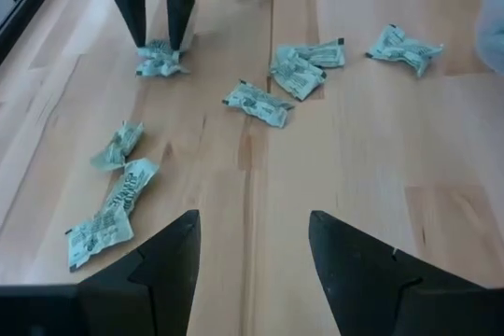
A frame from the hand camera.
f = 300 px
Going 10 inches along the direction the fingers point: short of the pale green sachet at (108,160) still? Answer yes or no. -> no
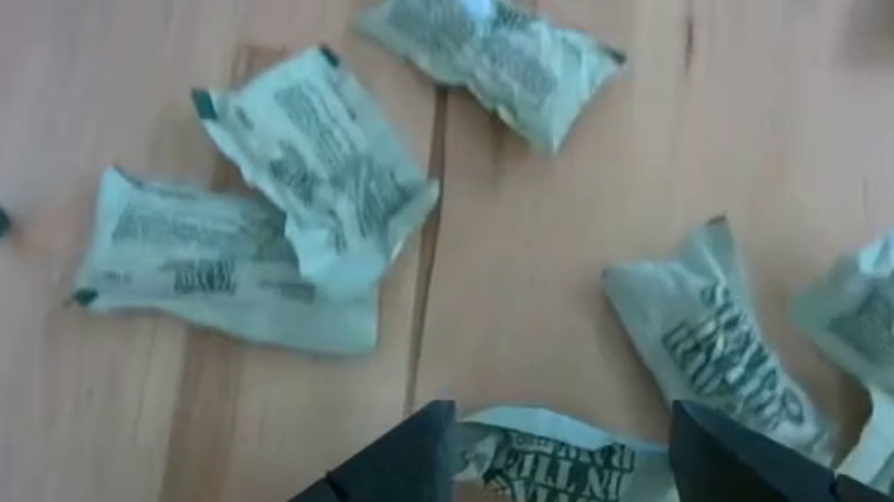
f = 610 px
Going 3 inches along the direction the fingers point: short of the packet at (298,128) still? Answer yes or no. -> no
